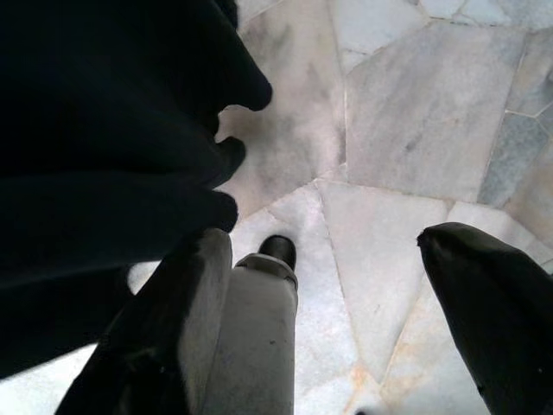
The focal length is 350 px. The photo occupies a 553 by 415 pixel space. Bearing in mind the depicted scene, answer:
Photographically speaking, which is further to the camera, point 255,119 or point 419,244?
point 255,119

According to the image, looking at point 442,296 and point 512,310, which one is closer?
point 512,310

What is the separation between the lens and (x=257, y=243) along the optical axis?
2.010 ft

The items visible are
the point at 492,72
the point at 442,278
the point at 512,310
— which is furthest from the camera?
the point at 492,72

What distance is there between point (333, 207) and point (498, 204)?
285mm

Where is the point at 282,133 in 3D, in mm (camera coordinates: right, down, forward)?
(12, -117, 599)

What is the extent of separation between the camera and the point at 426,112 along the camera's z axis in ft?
1.944

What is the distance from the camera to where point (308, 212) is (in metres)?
0.605

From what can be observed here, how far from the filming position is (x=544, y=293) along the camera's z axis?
0.062 m

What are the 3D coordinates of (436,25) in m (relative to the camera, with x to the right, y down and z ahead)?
(0.273, -0.298, 0.587)

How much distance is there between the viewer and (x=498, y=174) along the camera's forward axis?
0.595 meters

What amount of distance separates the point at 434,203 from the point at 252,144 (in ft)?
1.078

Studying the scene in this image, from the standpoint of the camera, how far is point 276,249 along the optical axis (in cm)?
57.0

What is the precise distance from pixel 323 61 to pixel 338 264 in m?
0.348

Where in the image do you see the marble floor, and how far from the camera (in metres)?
[406, 113], 0.593 metres

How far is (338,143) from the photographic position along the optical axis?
59.7 centimetres

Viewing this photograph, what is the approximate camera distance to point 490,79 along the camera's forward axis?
0.590 meters
